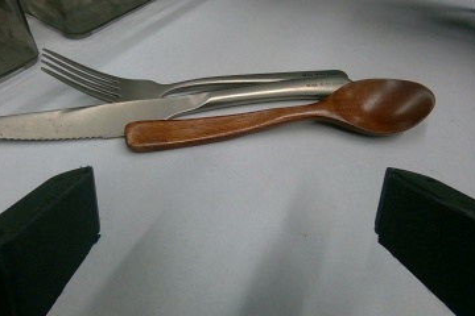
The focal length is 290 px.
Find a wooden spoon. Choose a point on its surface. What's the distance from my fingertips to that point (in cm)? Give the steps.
Where the fingertips would meet: at (235, 176), depth ~ 11.4 cm
Wooden spoon: at (376, 107), depth ~ 16.9 cm
Forward = object depth - fingertip depth = 16.9 - 11.4 = 5.5 cm
Right of the fingertips ~ 8.8 cm
Down from the fingertips ~ -3.8 cm
Total distance = sqrt(forward**2 + right**2 + down**2) = sqrt(5.5**2 + 8.8**2 + (-3.8)**2) = 11.1 cm
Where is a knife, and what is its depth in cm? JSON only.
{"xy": [95, 121], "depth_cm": 14.7}
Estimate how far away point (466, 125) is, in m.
0.193
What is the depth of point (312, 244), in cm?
12.7
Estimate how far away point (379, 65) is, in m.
0.225
